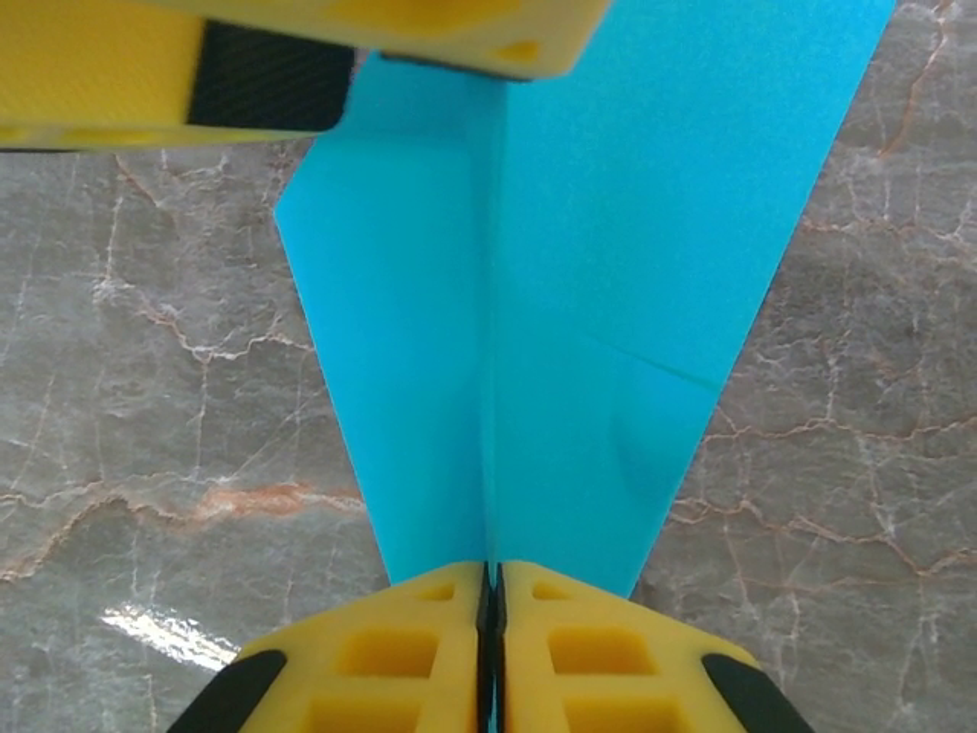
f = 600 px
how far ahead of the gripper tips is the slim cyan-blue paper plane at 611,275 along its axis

43 mm forward.

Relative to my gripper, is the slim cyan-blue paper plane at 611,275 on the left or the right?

My answer: right.

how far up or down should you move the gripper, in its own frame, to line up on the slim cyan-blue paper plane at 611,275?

That's 37 mm up, gripper frame.

